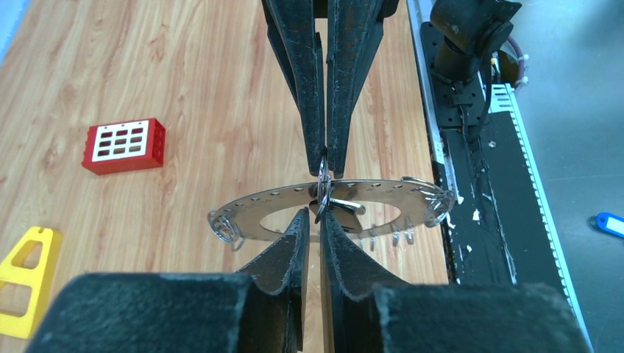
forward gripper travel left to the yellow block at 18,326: 0.016 m
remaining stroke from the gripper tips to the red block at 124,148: 0.221 m
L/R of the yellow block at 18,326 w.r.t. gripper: Left
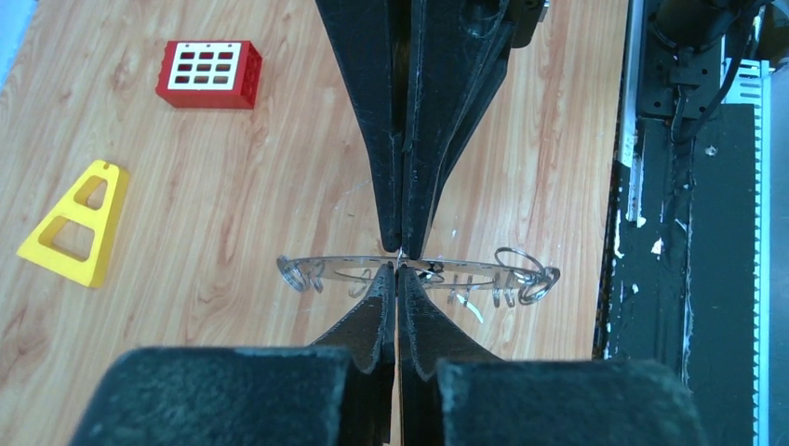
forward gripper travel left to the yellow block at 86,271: 0.137 m
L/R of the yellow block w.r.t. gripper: Left
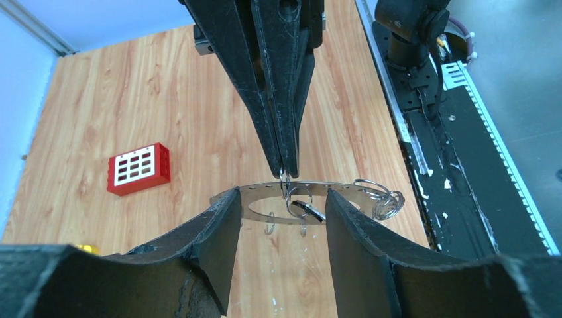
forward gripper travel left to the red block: 0.208 m
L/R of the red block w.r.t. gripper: Left
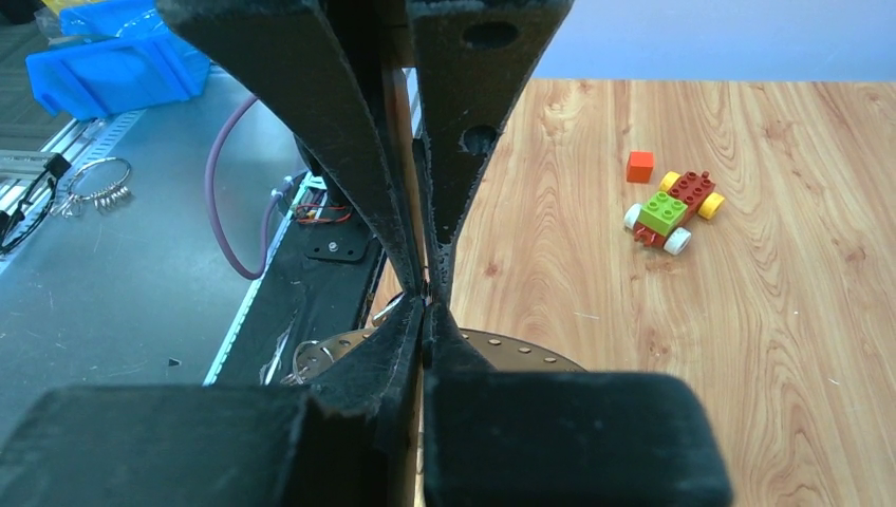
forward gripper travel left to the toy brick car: 0.260 m
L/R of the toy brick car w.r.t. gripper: Right
